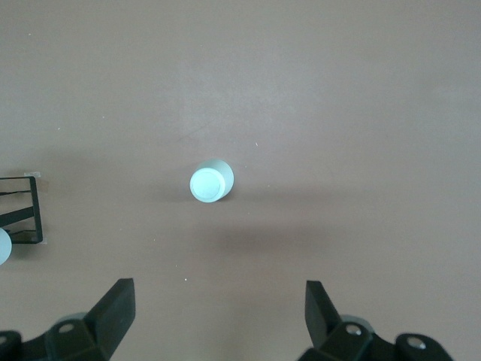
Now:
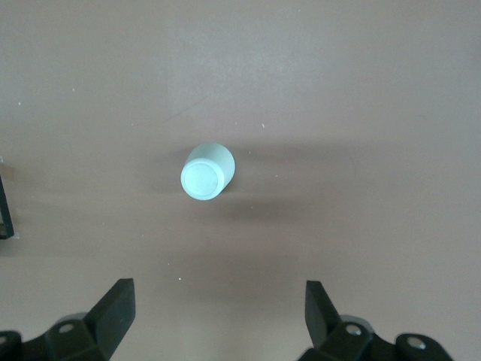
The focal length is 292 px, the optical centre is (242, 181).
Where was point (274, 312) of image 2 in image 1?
[270, 310]
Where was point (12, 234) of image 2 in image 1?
[41, 239]
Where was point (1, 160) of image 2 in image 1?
[39, 175]
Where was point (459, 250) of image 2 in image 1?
[428, 249]
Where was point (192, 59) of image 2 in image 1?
[199, 93]
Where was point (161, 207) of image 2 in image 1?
[171, 214]
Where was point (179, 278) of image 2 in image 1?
[185, 279]
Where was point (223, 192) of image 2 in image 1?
[223, 200]
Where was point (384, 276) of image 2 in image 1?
[365, 274]
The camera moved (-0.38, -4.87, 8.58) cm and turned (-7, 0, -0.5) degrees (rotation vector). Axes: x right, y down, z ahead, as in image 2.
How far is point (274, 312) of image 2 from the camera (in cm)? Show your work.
Same point in image 1: (270, 310)
Lens distortion: small
Without the rotation = (270, 310) rotated by (7, 0, 0.5) degrees = (268, 270)
Parallax in y = 270 - 312 = -42 px
Pixels from centre = 270 - 181 = 89 px
Depth = (focal length · move down - pixels from centre · move ahead) / parallax = (292 · (-4.87) - 89 · 8.58) / (-42) = (-1422.04 - 763.62) / (-42) = -2185.66 / (-42) = 52.0 cm
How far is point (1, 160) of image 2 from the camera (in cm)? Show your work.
Same point in image 1: (39, 175)
Lens distortion: small
Without the rotation = (39, 175) rotated by (7, 0, 0.5) degrees = (37, 137)
Parallax in x = 37 - 1 = 36 px
Pixels from centre = 37 - 242 = -205 px
Depth = (focal length · move right - pixels from centre · move ahead) / parallax = (292 · (-0.38) - (-205) · 8.58) / 36 = (-110.96 - (-1758.9)) / 36 = 1647.94 / 36 = 45.8 cm
